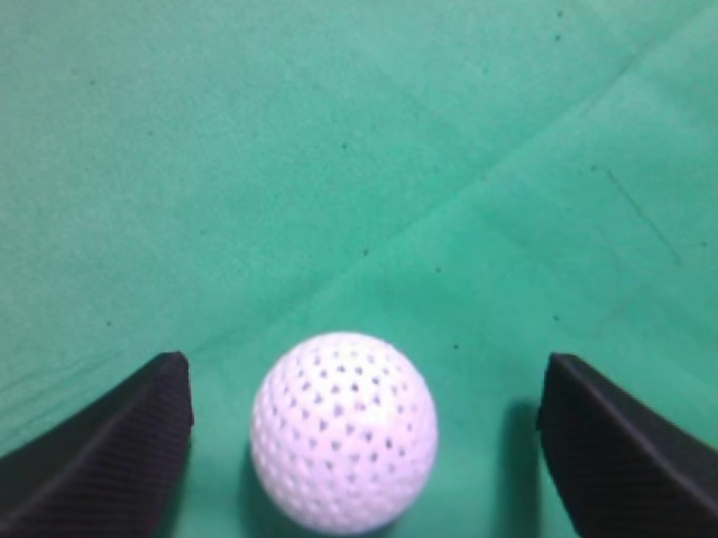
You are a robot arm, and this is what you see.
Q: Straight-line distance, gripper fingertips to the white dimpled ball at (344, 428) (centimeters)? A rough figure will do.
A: 2 cm.
